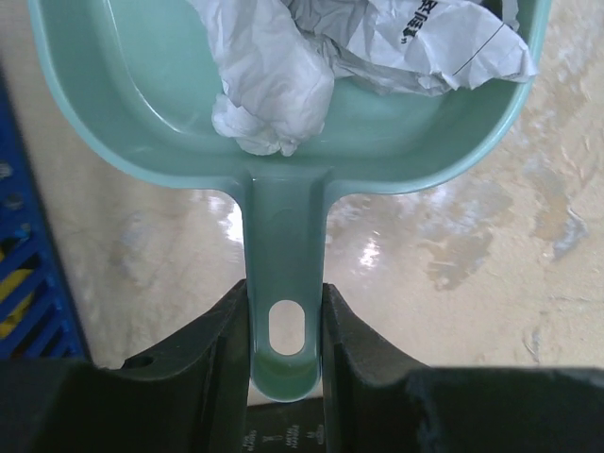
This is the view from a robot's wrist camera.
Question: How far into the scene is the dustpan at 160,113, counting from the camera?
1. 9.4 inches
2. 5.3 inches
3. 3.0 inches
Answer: 2

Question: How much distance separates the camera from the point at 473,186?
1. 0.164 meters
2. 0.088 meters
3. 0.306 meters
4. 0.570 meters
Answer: 1

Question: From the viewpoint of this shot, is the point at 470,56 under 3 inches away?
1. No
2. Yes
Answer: 1

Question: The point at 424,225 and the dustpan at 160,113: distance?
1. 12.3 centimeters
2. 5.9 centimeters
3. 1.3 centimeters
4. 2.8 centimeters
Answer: 1

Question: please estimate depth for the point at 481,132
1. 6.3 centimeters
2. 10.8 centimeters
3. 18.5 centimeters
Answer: 2

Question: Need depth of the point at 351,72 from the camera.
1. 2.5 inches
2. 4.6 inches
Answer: 2

